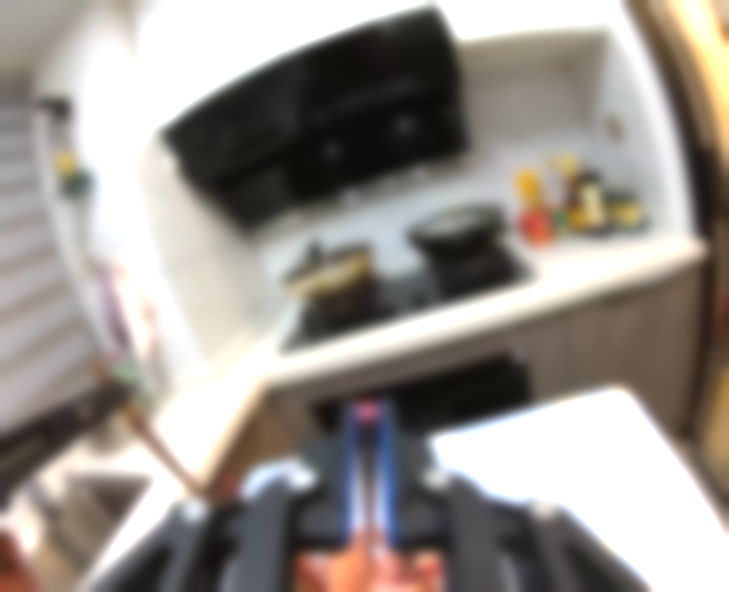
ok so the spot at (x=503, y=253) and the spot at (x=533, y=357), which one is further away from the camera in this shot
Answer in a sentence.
I think the spot at (x=503, y=253).
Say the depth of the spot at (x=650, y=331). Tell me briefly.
Approximately 71.0cm.
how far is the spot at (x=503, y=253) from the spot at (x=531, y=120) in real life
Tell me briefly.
Looks like 63.7cm.
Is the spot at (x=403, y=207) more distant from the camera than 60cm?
yes
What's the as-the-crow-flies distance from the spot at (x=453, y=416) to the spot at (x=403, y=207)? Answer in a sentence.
I get 77.5cm.
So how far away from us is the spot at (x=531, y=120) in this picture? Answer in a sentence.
The camera is 110.1cm from the spot at (x=531, y=120).
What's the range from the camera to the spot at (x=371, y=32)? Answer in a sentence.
The spot at (x=371, y=32) sits about 72.5cm away.
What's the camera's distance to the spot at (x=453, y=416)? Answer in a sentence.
I'd estimate 86.2cm.
